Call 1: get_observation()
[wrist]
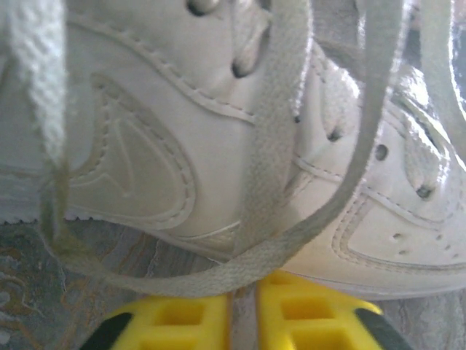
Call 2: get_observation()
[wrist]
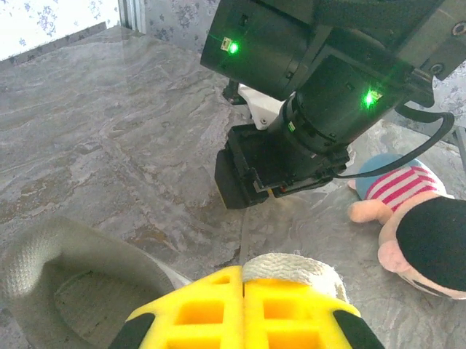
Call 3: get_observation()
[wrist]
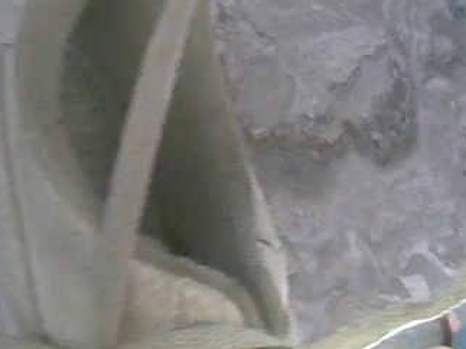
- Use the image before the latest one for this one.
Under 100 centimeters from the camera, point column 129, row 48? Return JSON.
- {"answer": true}
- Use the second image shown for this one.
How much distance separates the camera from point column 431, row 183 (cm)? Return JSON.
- {"answer_cm": 30}
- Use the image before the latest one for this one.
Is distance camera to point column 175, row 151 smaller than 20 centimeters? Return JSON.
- {"answer": false}
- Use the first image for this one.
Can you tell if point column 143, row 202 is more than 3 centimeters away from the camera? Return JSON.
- {"answer": true}
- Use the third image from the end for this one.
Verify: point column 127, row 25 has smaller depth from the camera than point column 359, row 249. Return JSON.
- {"answer": true}
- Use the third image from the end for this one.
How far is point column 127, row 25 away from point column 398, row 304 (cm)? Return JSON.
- {"answer_cm": 14}
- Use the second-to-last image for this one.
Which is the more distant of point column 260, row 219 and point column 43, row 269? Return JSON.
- {"answer": "point column 260, row 219"}
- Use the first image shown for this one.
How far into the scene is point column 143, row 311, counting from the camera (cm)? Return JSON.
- {"answer_cm": 7}
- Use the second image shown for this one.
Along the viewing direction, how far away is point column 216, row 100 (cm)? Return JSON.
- {"answer_cm": 47}
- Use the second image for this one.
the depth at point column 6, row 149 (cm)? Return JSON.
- {"answer_cm": 32}
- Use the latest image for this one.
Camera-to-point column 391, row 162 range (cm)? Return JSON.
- {"answer_cm": 40}
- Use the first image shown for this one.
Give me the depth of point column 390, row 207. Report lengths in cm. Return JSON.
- {"answer_cm": 7}
